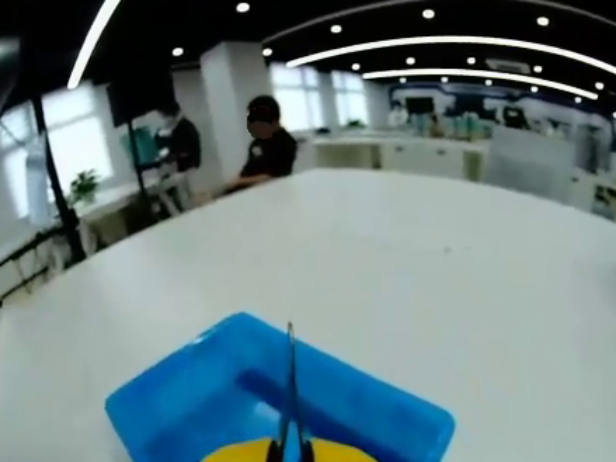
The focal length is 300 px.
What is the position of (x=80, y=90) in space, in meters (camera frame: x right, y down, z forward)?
(-2.795, -2.035, 2.701)

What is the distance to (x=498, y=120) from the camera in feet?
13.47

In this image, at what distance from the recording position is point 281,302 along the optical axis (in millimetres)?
317

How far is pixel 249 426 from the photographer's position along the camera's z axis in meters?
0.17

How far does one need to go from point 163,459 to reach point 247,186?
1.85 m

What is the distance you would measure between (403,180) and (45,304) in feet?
3.15

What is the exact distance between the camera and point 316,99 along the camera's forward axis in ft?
16.96

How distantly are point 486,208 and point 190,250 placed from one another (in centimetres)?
62.0

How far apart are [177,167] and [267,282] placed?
2.04m

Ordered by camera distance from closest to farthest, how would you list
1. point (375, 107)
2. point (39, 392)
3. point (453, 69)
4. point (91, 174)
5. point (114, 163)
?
point (39, 392)
point (91, 174)
point (114, 163)
point (453, 69)
point (375, 107)

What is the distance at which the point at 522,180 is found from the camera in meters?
1.11

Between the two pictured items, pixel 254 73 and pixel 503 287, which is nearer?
pixel 503 287

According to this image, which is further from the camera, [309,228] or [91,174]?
[91,174]

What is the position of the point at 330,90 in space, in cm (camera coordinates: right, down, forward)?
(46.3, -276.3, 533.9)

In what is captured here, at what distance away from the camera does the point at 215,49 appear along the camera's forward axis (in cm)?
324.3

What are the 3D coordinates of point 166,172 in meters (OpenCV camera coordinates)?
(-1.055, -0.492, 2.063)

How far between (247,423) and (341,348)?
10.4 centimetres

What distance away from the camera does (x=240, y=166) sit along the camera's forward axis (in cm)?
364.8

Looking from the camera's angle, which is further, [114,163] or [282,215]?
[114,163]

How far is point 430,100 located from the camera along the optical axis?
14.976ft

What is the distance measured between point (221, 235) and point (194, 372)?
400 mm

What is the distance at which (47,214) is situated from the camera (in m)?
0.53

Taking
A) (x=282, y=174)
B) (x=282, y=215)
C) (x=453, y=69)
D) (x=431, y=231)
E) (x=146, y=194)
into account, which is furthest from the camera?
(x=453, y=69)
